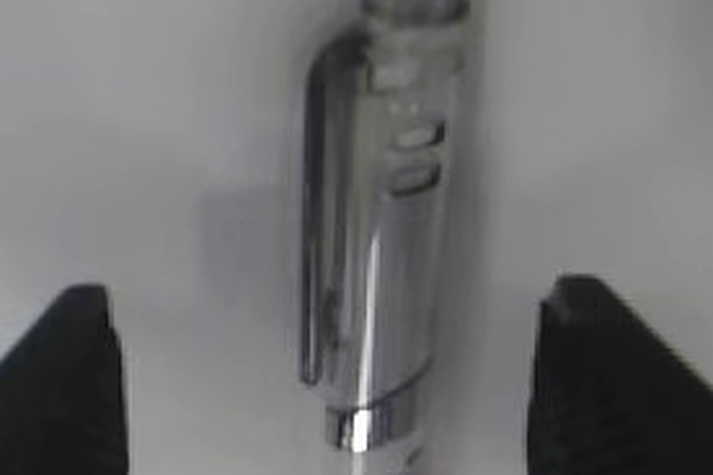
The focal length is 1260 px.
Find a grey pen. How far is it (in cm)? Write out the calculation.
Position in the image: (378, 254)
Opposite edges: (298, 290), (437, 303)
Size in pixels = sqrt((437 - 298)**2 + (303 - 290)**2) = 140 px
True size ~ 1.6 cm
Depth = focal length * true size / size in pixels = 1260 * 1.6 / 140 = 14.4 cm
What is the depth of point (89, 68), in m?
0.139
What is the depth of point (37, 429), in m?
0.090
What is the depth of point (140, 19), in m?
0.136
